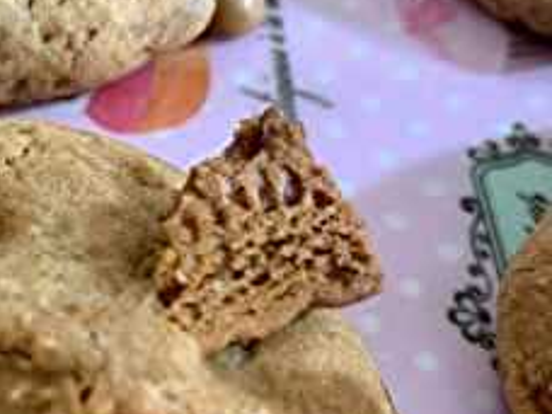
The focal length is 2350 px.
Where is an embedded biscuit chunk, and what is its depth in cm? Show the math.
Pixel: (260, 240)
Edges: (192, 332), (315, 163)
Size in pixels = √((315 - 192)² + (332 - 163)²) = 209 px
True size ≈ 2.2 cm
Distance = focal length · true size / size in pixels = 2350 · 2.2 / 209 = 24.7 cm
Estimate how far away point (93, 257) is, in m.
0.251
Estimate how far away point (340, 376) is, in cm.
25.1
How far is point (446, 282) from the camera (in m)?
0.302
